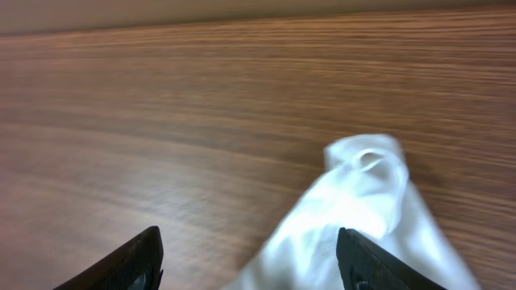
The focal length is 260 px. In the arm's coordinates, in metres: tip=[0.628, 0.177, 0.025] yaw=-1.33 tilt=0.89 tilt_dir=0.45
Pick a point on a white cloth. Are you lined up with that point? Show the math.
White cloth: pixel (363, 197)
Going straight down, the gripper lands at: (269, 245)
Gap right in the image ≈ 0.042 m
Gap up in the image ≈ 0.019 m
Image right, in the arm's axes = (cos(yaw), sin(yaw)) = (cos(-1.33), sin(-1.33)) = (0.238, -0.971)
Image up, in the arm's axes = (-sin(yaw), cos(yaw)) = (0.971, 0.238)
Move = gap right * image right + gap up * image up = 0.042 * (0.238, -0.971) + 0.019 * (0.971, 0.238) = (0.028, -0.036) m
Target = tip + move = (0.628, 0.177) + (0.028, -0.036) = (0.656, 0.141) m
Length of the move = sqrt(0.028^2 + (-0.036)^2) = 0.046 m
Lined up (within 0.02 m)? 0.046 >= 0.02, so no
